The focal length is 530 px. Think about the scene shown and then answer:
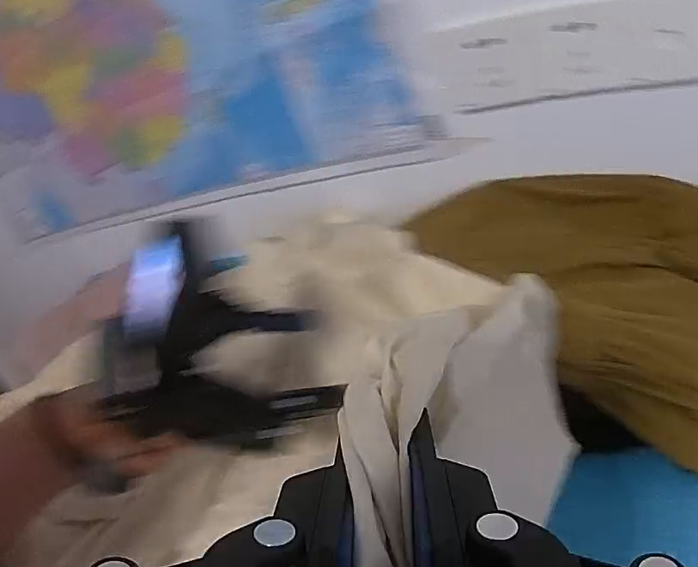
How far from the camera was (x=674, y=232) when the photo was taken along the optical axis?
0.393 metres

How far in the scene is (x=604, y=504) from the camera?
29.8 centimetres

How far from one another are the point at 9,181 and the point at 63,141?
23.4 cm

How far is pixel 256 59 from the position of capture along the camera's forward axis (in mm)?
533

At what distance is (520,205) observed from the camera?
18.78 inches

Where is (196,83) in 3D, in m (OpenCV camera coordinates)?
(-0.182, -0.236, 0.580)

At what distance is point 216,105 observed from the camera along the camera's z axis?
588 mm

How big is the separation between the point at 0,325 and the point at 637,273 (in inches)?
59.54

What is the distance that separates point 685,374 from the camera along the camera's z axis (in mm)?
287

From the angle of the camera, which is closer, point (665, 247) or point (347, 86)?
point (665, 247)

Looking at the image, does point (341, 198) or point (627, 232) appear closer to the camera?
point (627, 232)

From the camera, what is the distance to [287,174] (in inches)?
24.04

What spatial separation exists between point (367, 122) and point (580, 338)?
0.317 metres

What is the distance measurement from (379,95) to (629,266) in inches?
11.44

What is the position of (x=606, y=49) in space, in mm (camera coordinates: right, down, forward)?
(219, -206, 389)

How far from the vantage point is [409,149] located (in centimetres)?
53.3

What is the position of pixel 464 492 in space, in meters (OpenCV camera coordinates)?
(0.020, 0.036, 0.085)

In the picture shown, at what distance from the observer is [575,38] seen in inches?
15.57

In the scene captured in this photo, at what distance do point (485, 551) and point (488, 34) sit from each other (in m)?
0.456

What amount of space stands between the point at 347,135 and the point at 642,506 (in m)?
0.446

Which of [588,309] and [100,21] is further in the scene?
[100,21]
